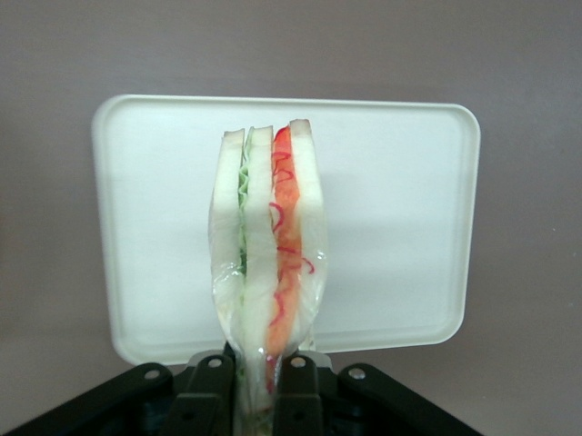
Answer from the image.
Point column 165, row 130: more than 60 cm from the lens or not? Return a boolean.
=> False
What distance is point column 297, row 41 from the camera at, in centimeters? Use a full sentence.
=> The camera is separated from point column 297, row 41 by 33.5 cm.
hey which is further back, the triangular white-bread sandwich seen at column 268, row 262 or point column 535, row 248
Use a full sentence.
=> Of the triangular white-bread sandwich seen at column 268, row 262 and point column 535, row 248, the more distant from the viewpoint is point column 535, row 248.
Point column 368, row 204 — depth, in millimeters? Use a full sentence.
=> Looking through the camera, point column 368, row 204 is about 372 mm away.
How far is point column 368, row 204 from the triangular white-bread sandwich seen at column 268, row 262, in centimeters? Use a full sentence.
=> The direct distance between point column 368, row 204 and the triangular white-bread sandwich seen at column 268, row 262 works out to 25.2 cm.
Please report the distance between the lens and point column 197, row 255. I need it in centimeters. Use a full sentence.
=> Point column 197, row 255 sits 35.6 cm from the camera.
